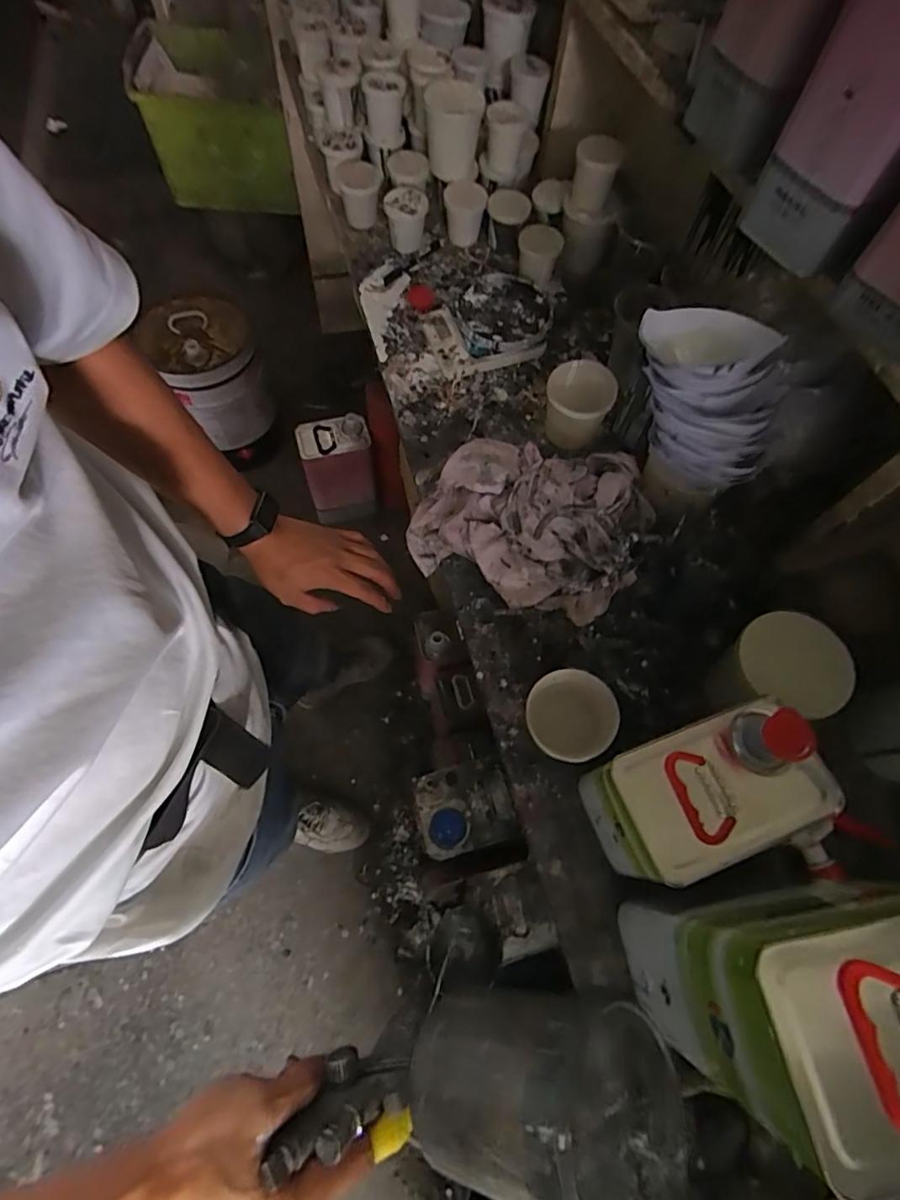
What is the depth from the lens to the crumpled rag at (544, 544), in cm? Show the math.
Edge pixels: (407, 528), (651, 528)
Physical size across the view ≈ 32.2 cm
Size in the image = 651 - 407 = 244 px
Focal length ≈ 540 px
Depth = focal length × physical size / size in the image = 540 × 32.2 / 244 = 71.3 cm
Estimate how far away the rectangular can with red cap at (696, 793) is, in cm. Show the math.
Edge pixels: (579, 793), (843, 793)
Physical size across the view ≈ 25.2 cm
Size in the image = 843 - 579 = 264 px
Depth = focal length × physical size / size in the image = 540 × 25.2 / 264 = 51.5 cm
